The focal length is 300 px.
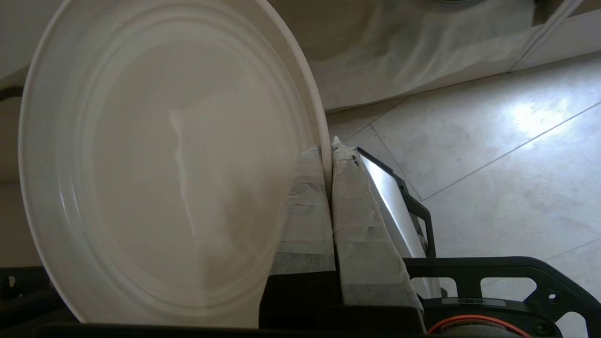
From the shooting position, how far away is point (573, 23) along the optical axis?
22.63 inches

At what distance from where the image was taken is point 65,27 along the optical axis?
0.530ft

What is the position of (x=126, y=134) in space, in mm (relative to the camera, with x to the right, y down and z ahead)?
(-116, -23, 196)

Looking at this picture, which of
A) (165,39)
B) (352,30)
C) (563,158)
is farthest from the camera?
(563,158)

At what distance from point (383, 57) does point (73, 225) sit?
61.8 centimetres

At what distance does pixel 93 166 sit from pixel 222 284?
115 millimetres

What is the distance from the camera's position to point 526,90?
3.018 ft

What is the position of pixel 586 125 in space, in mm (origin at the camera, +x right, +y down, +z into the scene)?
(825, -131, 869)

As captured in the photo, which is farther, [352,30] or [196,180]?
[352,30]

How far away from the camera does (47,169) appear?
0.604 feet

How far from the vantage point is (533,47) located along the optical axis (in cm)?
68.8

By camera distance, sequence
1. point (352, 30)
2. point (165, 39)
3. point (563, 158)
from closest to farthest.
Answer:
1. point (165, 39)
2. point (352, 30)
3. point (563, 158)

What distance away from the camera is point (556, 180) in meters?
0.902

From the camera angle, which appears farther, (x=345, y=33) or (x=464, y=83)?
(x=464, y=83)

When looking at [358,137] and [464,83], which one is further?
[358,137]

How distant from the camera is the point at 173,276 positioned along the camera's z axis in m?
0.195

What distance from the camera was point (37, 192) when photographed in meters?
0.179

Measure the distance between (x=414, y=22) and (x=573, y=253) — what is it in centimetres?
85.5

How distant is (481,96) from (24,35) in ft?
3.614

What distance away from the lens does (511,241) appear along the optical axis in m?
0.956

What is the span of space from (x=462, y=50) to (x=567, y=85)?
0.514 m

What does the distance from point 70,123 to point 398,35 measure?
23.55 inches

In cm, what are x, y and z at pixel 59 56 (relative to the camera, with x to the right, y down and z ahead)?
(-13.8, -6.4, 16.8)
